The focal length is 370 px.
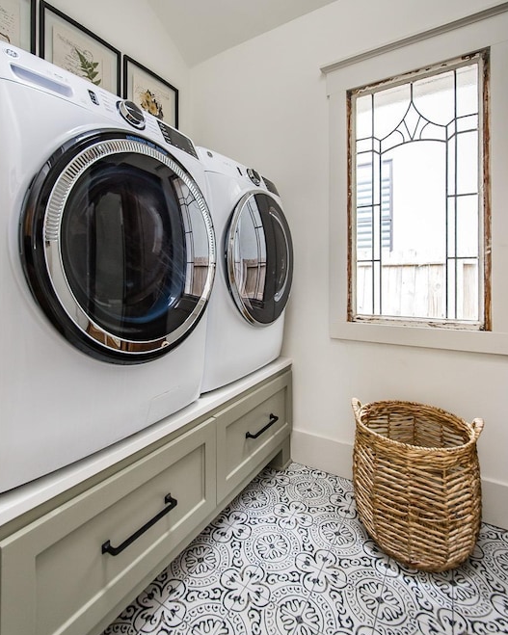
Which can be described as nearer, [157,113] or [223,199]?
[223,199]

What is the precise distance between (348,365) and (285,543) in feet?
2.73

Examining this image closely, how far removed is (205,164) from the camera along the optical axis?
130 centimetres

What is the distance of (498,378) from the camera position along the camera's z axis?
148 centimetres

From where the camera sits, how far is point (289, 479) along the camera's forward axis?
5.80 ft

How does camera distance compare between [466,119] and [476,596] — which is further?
[466,119]

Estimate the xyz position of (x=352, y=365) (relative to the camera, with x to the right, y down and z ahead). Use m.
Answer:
(0.47, 0.23, 1.79)

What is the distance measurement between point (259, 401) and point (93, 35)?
1.73 m

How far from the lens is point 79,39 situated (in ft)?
5.26

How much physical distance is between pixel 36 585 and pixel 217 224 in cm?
110

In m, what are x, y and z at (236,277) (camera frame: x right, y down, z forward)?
(-0.06, -0.14, 1.34)

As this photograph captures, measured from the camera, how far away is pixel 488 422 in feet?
4.95

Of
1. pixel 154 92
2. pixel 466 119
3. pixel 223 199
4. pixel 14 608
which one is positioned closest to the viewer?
pixel 14 608

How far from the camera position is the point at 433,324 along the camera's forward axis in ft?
5.35

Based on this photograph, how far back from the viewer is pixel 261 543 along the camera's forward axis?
132 centimetres

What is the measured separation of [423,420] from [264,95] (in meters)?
1.78

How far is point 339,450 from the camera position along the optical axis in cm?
181

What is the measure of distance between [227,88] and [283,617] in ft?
7.95

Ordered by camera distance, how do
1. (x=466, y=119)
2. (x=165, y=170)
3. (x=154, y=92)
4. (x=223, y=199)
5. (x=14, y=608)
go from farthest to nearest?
(x=154, y=92) > (x=466, y=119) > (x=223, y=199) > (x=165, y=170) > (x=14, y=608)

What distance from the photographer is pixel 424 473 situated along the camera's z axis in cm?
120

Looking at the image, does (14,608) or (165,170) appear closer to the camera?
(14,608)

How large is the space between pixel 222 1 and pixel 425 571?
260cm

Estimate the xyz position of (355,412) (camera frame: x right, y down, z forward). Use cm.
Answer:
(40, 38, 147)
